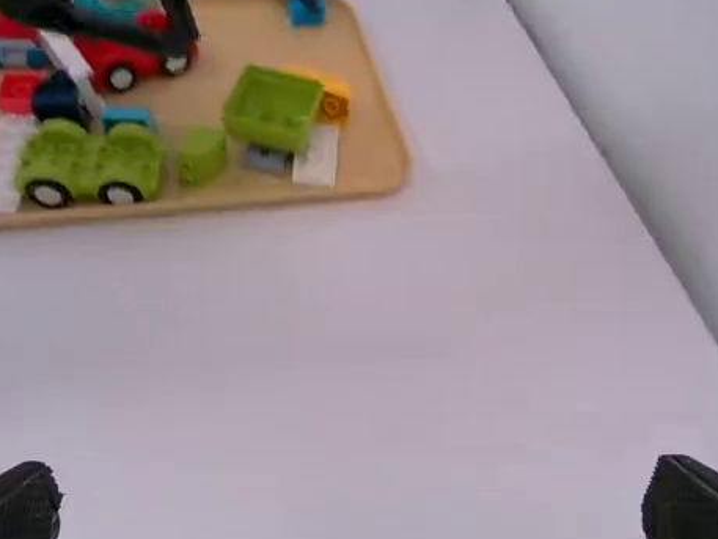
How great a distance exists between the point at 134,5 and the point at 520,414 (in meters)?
0.467

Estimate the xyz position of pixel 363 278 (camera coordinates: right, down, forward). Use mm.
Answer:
(3, 6, 429)

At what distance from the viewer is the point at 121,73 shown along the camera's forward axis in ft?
1.610

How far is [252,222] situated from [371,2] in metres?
0.323

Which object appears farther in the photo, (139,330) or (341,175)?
(341,175)

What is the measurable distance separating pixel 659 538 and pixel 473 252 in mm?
369

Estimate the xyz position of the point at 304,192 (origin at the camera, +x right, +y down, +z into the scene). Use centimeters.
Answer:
(-4.1, -5.7, 45.5)

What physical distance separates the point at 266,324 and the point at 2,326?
161 mm

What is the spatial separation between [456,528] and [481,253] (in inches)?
7.75

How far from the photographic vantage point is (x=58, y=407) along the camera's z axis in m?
0.349

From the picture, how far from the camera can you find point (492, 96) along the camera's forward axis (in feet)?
1.868

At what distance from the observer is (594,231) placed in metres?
0.484

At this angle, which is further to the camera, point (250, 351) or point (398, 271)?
point (398, 271)

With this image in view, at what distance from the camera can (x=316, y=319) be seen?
404 millimetres

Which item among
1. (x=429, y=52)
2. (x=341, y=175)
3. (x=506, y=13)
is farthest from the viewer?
(x=506, y=13)

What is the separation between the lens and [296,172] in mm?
462

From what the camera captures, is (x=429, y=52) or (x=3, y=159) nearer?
(x=3, y=159)

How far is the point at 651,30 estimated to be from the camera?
0.502 meters

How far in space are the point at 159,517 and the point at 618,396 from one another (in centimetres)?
28.7

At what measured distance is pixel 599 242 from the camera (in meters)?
0.478

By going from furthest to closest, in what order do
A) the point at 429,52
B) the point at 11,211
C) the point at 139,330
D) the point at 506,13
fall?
the point at 506,13
the point at 429,52
the point at 11,211
the point at 139,330

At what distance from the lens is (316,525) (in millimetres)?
329

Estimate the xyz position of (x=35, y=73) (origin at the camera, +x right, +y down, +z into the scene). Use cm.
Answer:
(-26.9, -16.3, 50.5)
